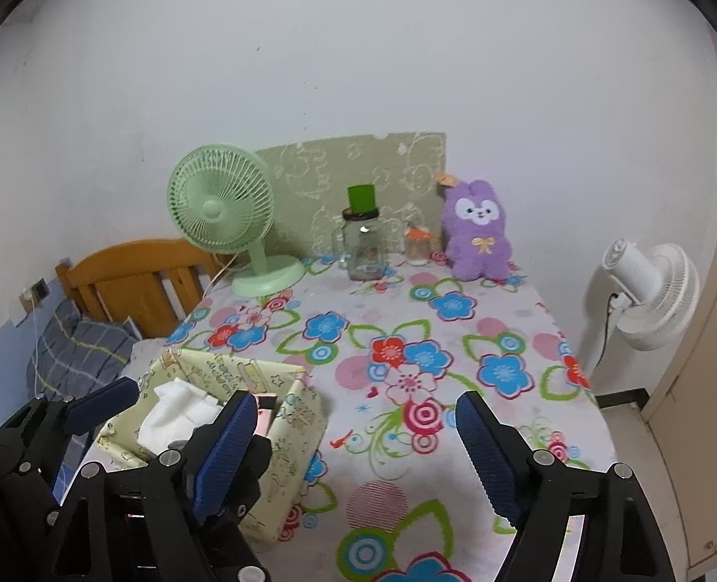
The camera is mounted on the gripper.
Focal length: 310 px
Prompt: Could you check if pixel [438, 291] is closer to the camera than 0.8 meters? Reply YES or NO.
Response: YES

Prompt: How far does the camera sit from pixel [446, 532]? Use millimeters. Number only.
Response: 202

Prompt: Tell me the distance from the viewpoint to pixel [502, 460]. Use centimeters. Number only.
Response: 7

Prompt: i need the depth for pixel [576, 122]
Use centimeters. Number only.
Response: 50

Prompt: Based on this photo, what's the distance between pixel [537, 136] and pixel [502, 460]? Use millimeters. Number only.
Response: 718

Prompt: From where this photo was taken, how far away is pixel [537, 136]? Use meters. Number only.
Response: 0.54

